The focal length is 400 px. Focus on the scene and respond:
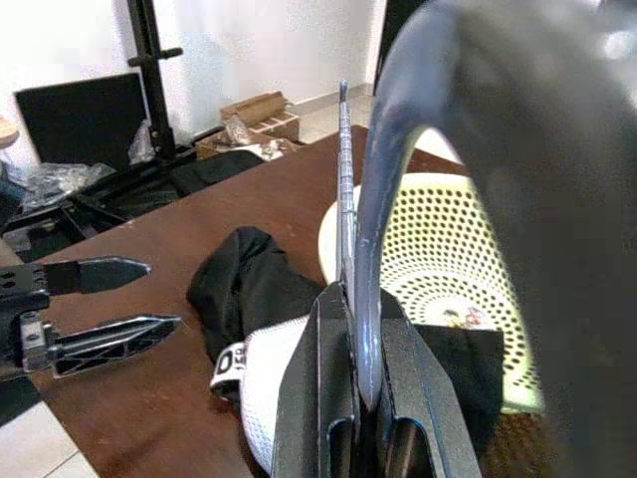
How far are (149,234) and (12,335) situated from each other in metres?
0.27

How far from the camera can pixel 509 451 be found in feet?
0.99

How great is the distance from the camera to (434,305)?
43.8cm

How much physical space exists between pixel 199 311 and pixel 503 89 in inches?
15.12

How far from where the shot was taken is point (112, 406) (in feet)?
1.06

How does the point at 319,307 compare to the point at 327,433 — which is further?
the point at 319,307

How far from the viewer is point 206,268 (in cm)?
39.9

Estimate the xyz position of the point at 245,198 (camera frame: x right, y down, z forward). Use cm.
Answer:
(-10.5, -5.0, 57.2)

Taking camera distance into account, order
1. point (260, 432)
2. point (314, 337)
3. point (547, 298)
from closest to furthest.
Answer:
point (547, 298), point (314, 337), point (260, 432)

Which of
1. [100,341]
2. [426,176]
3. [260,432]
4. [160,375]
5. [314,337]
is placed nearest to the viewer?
[314,337]

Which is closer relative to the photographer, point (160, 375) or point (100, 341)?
point (100, 341)

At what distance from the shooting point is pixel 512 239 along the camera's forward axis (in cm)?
6.0

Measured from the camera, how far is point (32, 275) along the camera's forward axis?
0.829 ft

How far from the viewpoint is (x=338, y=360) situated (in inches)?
2.80

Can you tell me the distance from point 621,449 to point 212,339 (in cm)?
34.5

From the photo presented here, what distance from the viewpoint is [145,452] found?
300mm

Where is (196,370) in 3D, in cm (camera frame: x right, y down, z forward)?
(-10.9, 12.1, 35.6)

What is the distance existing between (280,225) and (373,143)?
462 millimetres

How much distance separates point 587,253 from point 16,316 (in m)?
0.28

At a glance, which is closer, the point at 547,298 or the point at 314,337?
the point at 547,298

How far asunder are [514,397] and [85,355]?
269mm

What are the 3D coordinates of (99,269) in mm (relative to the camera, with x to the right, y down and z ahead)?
(-157, 25, 286)

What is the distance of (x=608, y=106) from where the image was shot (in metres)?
0.05
